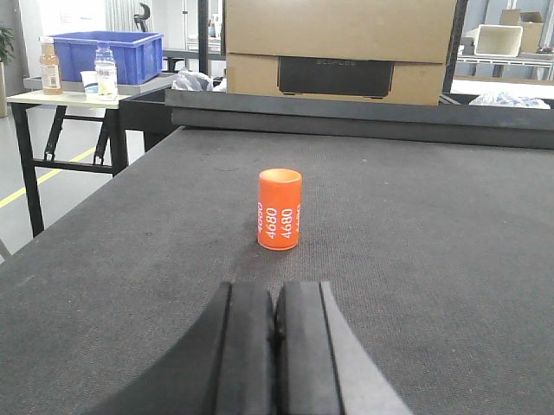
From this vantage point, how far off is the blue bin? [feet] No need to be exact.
5
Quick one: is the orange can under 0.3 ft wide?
yes
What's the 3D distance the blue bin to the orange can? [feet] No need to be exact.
4
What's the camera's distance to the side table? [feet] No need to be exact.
5
